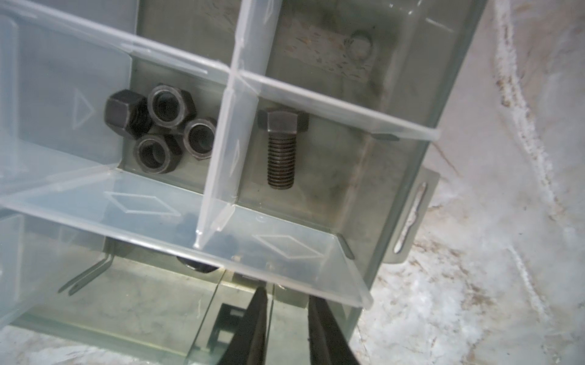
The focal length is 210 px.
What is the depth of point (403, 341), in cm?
15.5
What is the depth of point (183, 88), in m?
0.119
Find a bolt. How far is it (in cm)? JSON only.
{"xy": [285, 122], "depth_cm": 9.8}
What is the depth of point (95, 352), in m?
0.161
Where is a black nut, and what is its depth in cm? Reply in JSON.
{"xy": [126, 118], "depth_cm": 10.2}
